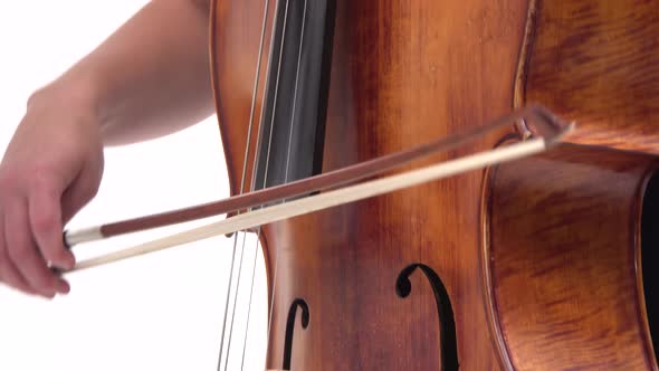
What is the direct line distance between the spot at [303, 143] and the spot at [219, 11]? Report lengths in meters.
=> 0.37 meters
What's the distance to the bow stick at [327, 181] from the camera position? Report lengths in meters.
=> 1.52 meters
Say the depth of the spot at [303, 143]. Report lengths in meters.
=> 1.88 meters
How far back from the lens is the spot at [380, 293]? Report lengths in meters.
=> 1.81 meters
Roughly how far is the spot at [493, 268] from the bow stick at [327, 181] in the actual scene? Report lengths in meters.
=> 0.29 meters
